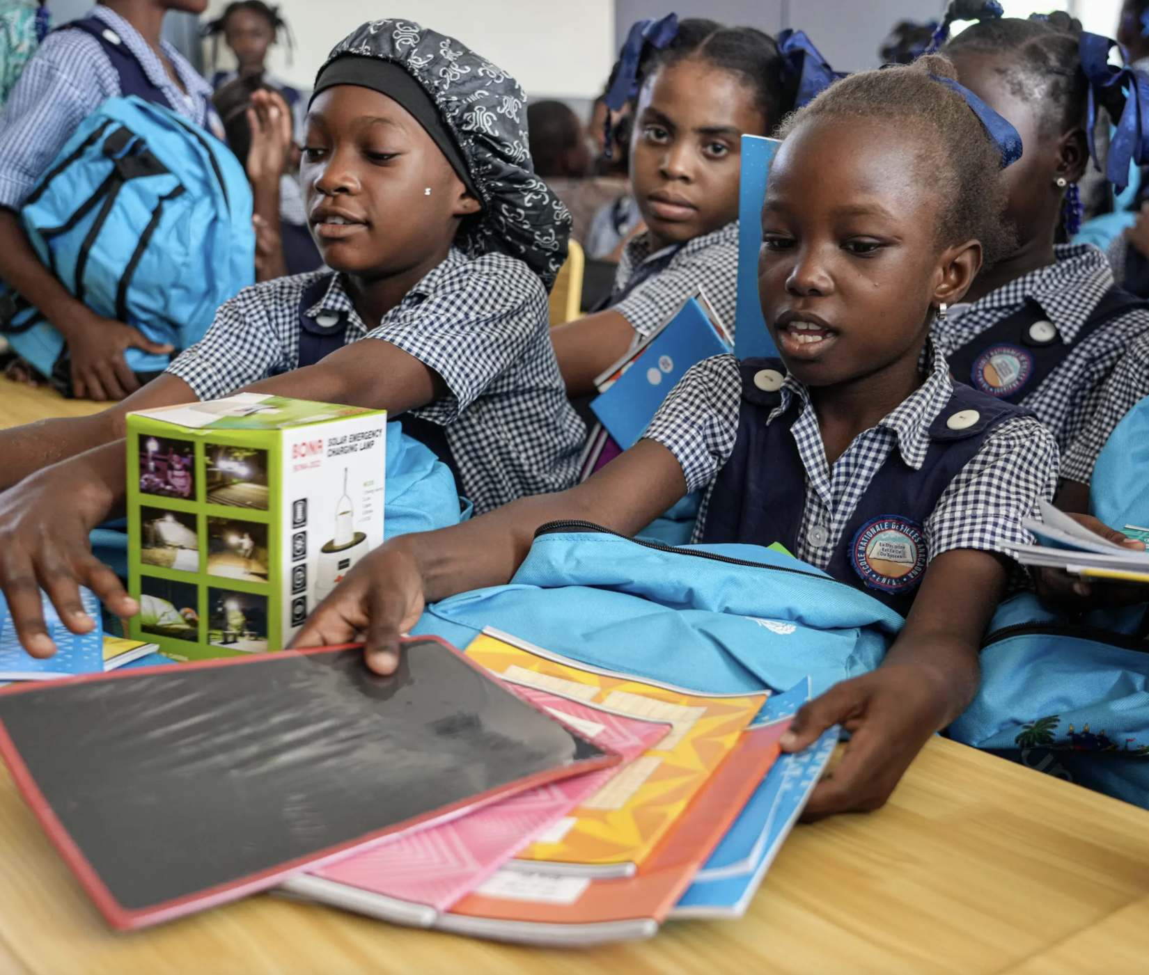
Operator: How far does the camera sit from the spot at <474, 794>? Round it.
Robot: Approx. 77 centimeters
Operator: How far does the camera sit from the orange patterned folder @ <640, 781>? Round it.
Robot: Approx. 79 centimeters
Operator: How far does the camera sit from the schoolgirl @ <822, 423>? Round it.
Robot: Approx. 121 centimeters
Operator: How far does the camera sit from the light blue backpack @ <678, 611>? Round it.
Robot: Approx. 95 centimeters
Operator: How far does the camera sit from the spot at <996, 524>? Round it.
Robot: Approx. 106 centimeters
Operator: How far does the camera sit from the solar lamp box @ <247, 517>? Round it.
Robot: Approx. 91 centimeters
